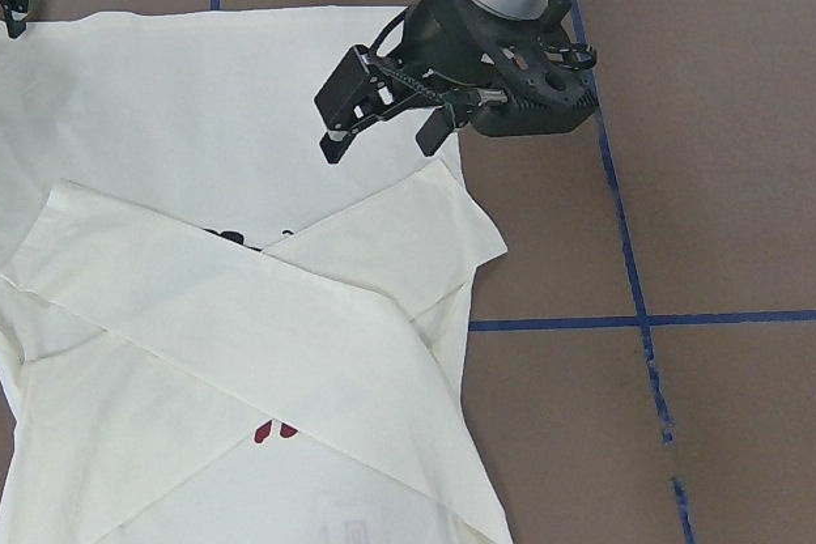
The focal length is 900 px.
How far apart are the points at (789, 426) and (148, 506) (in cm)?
58.0
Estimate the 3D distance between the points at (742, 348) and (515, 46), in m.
0.472
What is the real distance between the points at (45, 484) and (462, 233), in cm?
44.5
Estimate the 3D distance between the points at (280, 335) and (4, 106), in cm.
37.1
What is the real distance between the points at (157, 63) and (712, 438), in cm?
64.7
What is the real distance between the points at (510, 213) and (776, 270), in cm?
26.4
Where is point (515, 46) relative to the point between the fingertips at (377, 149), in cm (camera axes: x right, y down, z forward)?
7.0, -5.2, -14.9
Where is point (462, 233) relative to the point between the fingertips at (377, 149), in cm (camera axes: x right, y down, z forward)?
10.1, 6.9, 17.5
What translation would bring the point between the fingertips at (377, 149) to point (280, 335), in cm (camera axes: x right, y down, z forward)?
-7.6, 16.1, 12.7
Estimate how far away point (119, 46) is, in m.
0.952
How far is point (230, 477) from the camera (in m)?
0.779
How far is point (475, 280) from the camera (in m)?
0.865
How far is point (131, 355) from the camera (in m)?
0.810
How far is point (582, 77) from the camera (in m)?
0.550
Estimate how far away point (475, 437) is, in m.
0.799
